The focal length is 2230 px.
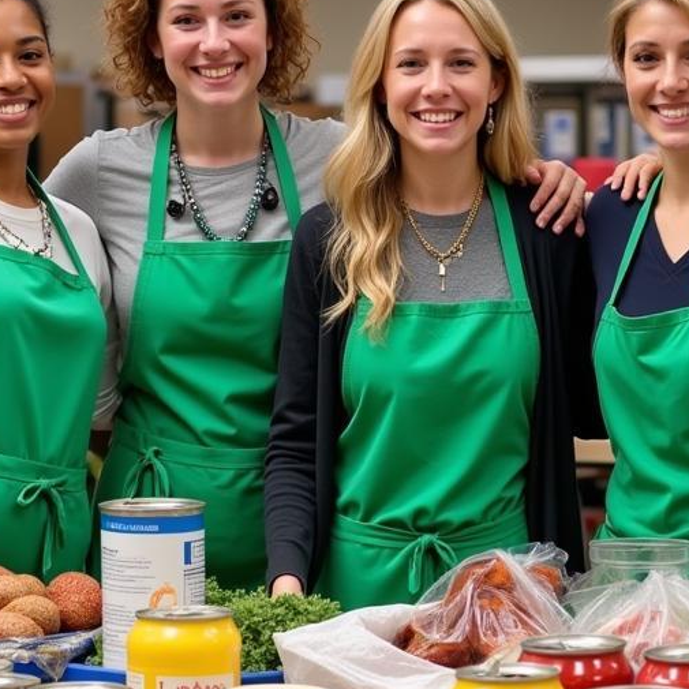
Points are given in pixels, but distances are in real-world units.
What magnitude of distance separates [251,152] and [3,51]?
15.7 inches

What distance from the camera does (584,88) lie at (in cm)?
981

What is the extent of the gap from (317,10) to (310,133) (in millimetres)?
8718

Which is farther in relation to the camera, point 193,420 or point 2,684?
point 193,420

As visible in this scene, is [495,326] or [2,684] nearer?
[2,684]

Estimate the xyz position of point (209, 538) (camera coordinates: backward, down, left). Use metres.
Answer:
(-3.15, 0.27, 0.19)

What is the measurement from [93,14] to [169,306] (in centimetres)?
840

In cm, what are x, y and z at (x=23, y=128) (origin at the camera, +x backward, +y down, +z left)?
(-308, -29, 44)

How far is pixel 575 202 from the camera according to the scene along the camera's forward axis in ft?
10.1

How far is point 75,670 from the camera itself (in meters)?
2.32

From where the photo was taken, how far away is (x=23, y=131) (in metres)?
3.08

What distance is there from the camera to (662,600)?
2.29m

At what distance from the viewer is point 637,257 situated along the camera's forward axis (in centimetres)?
301

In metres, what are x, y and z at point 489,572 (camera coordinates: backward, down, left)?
(-2.45, 0.25, -0.16)

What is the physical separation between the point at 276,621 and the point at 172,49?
108 centimetres

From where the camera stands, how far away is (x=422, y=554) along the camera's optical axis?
2.92m

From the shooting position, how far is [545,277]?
3034mm

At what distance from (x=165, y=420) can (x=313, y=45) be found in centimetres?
80

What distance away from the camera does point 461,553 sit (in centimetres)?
295

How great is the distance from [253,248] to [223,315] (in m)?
0.11
